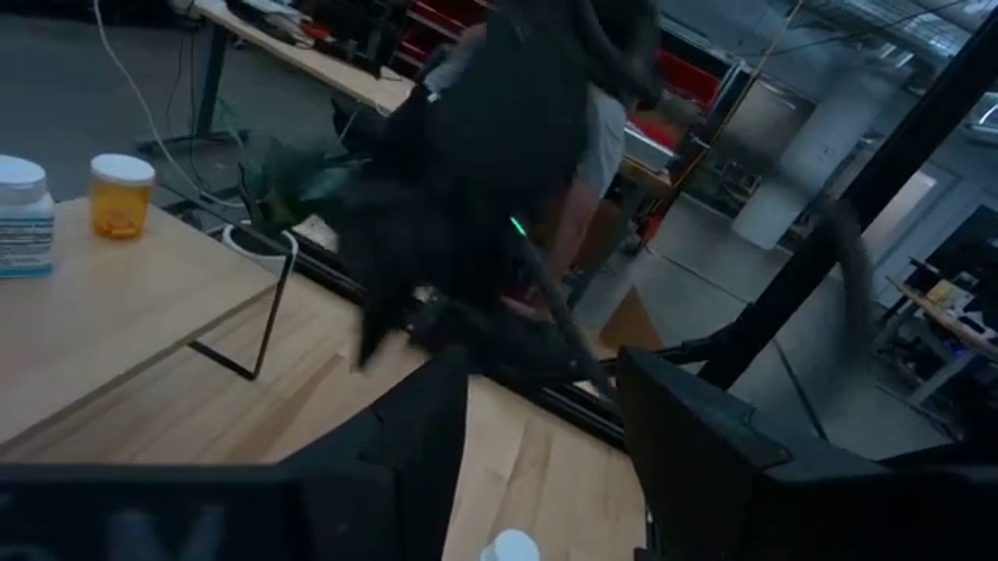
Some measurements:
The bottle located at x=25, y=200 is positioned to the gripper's left.
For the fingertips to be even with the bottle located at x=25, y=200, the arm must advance 10.1 in.
